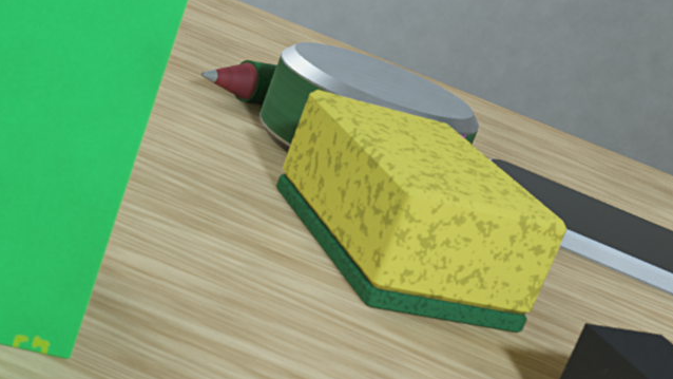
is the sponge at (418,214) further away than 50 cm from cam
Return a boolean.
false

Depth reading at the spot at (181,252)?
33.8 cm

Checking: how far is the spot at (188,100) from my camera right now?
48.7 cm

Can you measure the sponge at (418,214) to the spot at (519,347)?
5.6 cm

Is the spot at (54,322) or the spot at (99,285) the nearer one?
the spot at (54,322)

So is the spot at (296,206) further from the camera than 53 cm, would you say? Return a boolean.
false

